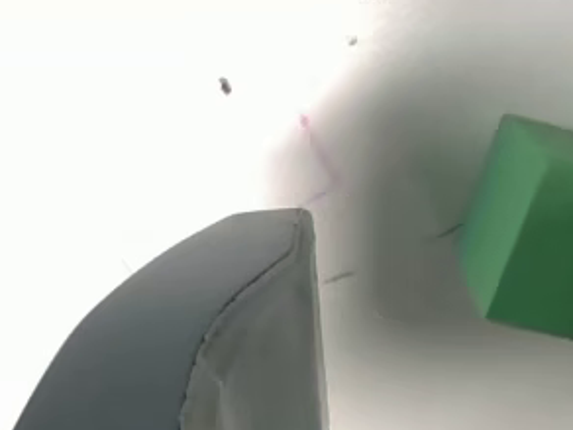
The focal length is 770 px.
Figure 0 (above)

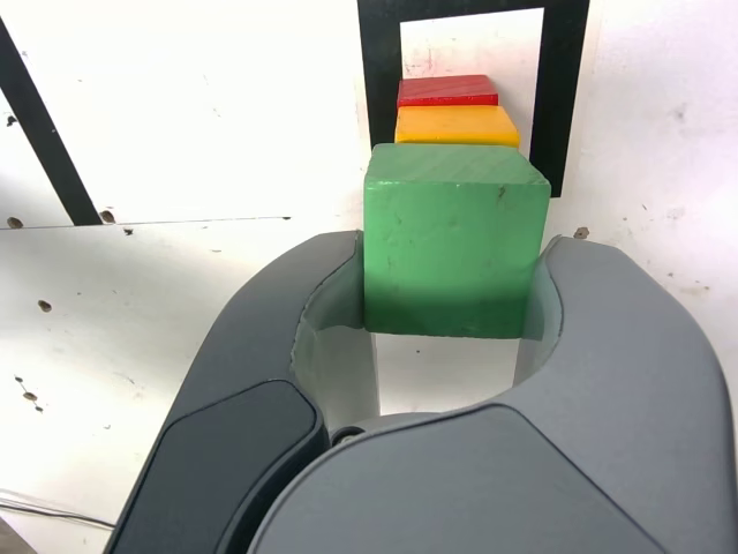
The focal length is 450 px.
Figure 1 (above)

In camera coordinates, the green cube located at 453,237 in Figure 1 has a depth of 9.8 cm.
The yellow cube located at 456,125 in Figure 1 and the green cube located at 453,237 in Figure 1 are 6.6 cm apart.
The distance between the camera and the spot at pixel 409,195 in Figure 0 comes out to 20.3 cm.
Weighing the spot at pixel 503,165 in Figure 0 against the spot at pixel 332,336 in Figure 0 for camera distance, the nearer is the spot at pixel 503,165 in Figure 0.
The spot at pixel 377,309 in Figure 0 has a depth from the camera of 21.5 cm.
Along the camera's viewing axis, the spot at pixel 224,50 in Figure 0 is 19.0 cm out.
